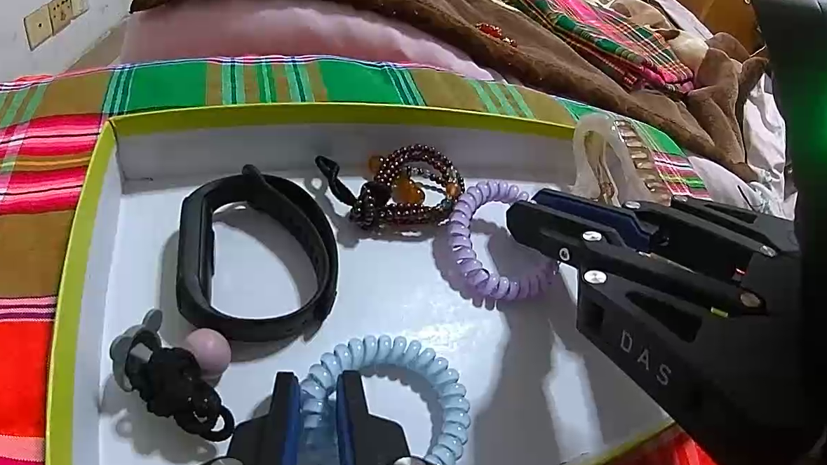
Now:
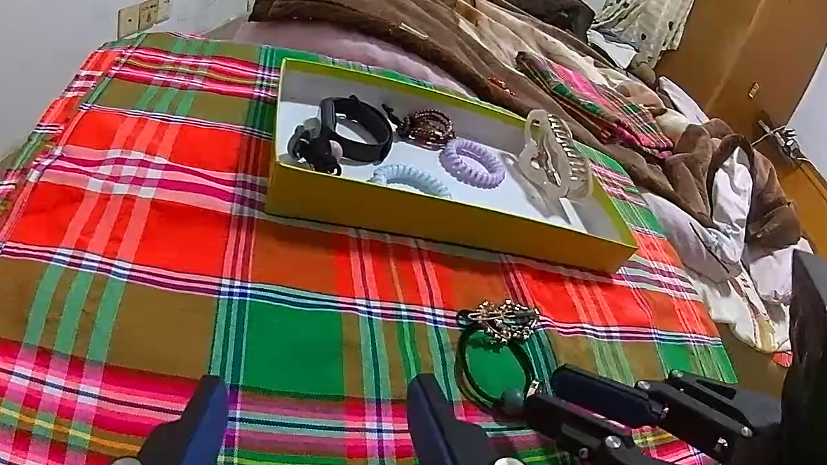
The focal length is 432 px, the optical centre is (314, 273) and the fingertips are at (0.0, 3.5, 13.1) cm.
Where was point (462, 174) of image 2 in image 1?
[485, 292]
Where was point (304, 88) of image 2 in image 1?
[162, 161]
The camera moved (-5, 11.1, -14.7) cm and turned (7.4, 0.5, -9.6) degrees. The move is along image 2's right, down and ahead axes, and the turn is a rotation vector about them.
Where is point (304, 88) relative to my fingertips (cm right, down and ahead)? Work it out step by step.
Match in image 1: (162, 161)
Lens distortion: small
Corrected for the turn = (162, 161) rotated by (-7.4, -0.5, 9.6) degrees = (178, 195)
Parallax in x = 178 - 304 = -126 px
Pixels from centre = 178 - 314 = -136 px
Depth = (focal length × move right - pixels from centre × move ahead) / parallax = (432 × (-5) - (-136) × (-14.7)) / (-126) = (-2160 - 1999.2) / (-126) = -4159.2 / (-126) = 33.0 cm
Right of the camera ≈ -0.8 cm
Down from the camera ≈ -15.1 cm
From the fingertips = (right, down, depth) - fingertips = (-0.8, -15.1, 33.0) - (0.0, 3.5, 13.1) = (-0.8, -18.6, 19.9) cm
Between the fingers? no
